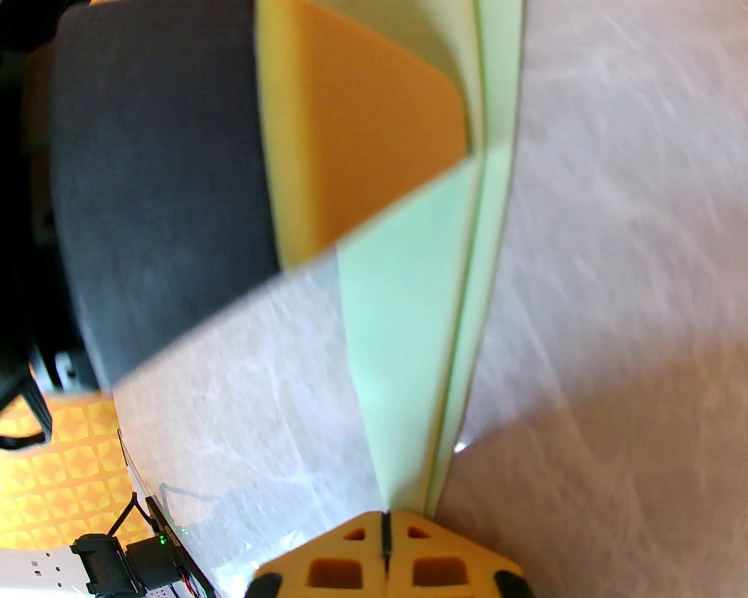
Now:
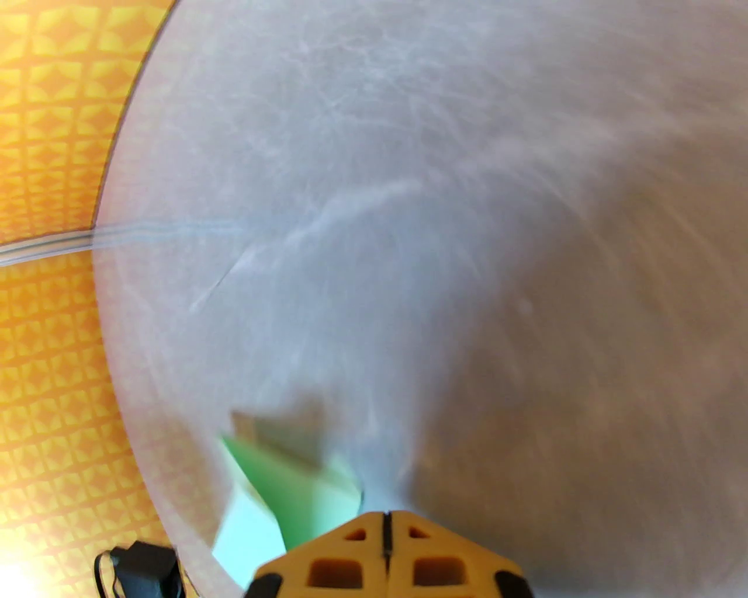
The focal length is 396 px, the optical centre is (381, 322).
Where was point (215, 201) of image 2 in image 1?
out of view
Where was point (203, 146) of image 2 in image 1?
out of view
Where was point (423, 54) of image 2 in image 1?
out of view
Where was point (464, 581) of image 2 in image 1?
on the gripper
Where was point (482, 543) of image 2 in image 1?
on the gripper
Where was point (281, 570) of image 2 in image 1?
on the gripper
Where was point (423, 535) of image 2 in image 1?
on the gripper
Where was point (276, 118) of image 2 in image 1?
out of view
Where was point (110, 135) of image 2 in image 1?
out of view
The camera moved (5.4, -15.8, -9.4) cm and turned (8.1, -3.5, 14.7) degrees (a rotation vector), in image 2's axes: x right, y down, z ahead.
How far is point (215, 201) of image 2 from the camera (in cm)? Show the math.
In image 1: out of view, so can't triangulate
Depth ≈ 14.1 cm
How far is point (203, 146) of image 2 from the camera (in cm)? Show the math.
In image 1: out of view, so can't triangulate
Depth ≈ 14.5 cm
